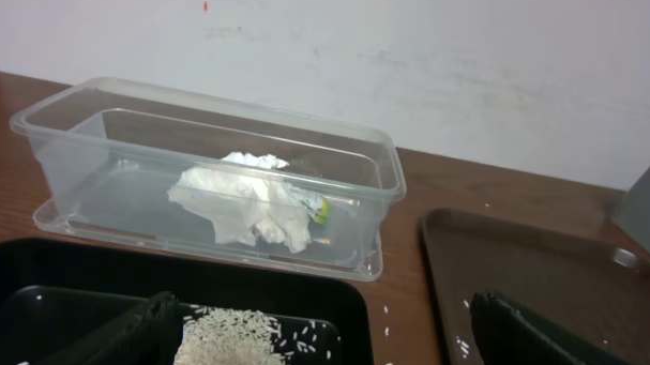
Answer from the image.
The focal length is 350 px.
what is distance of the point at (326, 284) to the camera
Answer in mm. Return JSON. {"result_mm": 274}
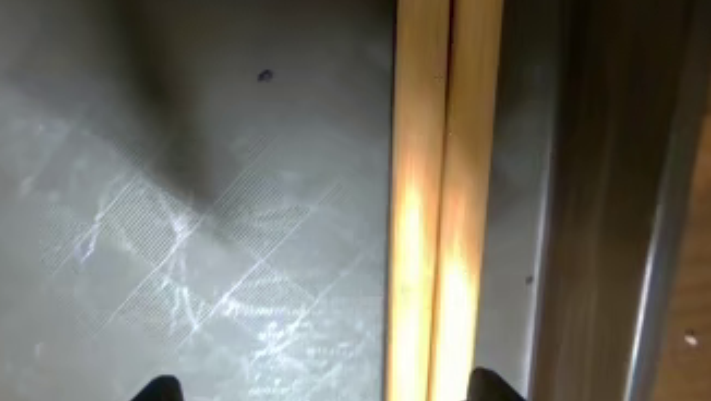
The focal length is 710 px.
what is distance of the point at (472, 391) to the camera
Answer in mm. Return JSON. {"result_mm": 90}
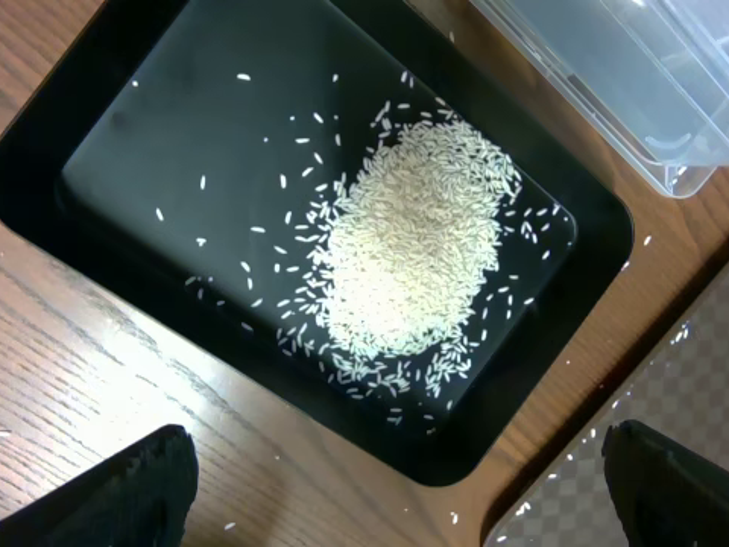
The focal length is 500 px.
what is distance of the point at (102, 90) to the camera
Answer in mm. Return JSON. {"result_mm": 240}
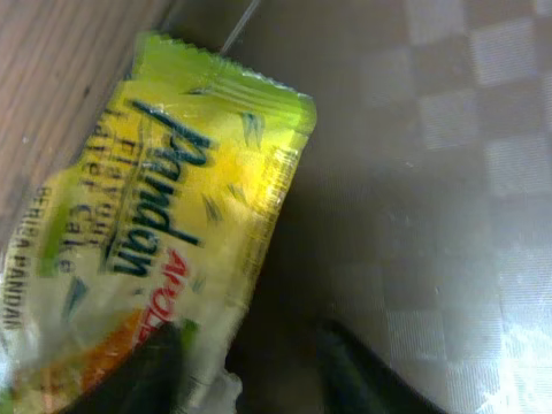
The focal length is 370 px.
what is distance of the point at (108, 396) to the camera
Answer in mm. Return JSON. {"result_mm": 59}
